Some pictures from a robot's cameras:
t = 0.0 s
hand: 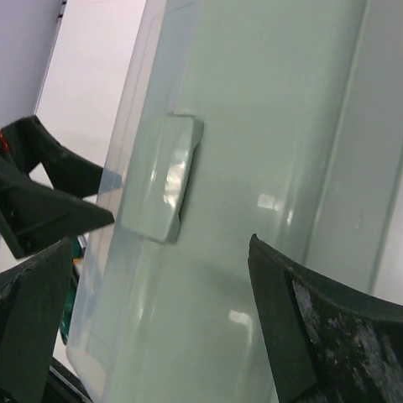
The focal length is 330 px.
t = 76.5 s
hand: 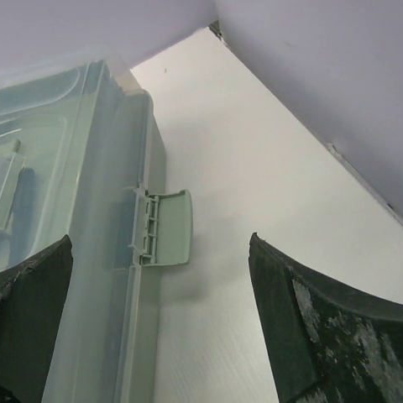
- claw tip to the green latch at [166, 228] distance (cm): 21.7
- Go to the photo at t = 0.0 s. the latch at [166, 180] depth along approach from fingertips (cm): 8.0
